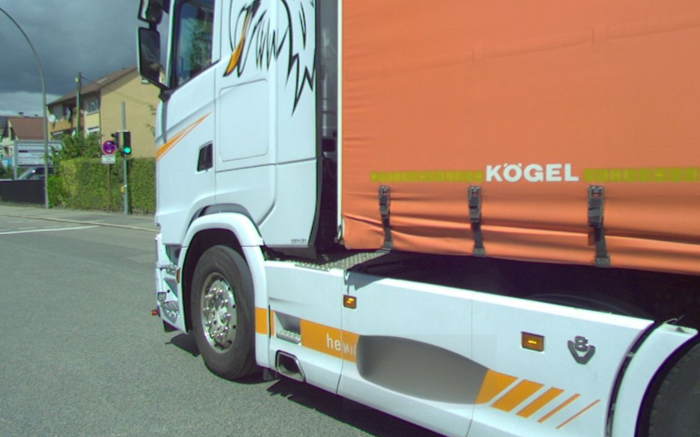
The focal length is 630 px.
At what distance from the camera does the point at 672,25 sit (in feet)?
6.97

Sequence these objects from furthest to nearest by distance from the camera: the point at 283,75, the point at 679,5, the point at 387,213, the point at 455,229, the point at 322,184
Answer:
the point at 455,229
the point at 283,75
the point at 322,184
the point at 387,213
the point at 679,5

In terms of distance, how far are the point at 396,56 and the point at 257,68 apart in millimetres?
1426

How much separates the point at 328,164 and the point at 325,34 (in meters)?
0.74

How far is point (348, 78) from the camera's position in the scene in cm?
348

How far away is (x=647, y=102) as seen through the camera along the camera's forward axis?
221 centimetres

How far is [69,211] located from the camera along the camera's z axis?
1143 inches

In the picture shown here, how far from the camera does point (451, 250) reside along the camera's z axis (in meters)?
4.57

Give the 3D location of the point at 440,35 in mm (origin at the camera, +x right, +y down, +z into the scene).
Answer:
(659, -1289, 4426)

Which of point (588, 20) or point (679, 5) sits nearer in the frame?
point (679, 5)

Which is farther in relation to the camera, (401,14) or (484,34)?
(484,34)

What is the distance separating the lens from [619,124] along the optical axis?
2287 millimetres

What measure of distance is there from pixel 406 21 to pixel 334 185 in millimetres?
1053

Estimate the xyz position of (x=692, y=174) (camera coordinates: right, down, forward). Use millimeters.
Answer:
(1168, -143, 2074)

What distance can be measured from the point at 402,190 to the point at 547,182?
0.72 meters

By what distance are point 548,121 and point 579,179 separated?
0.58 metres

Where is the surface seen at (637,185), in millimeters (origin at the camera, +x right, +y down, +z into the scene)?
(1058, -115, 2250)

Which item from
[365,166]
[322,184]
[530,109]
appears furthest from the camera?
[322,184]

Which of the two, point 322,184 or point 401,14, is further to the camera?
point 322,184

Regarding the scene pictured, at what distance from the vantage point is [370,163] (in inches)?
136

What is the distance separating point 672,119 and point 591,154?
32cm

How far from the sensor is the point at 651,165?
2.21 meters

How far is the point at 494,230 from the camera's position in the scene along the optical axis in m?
5.48
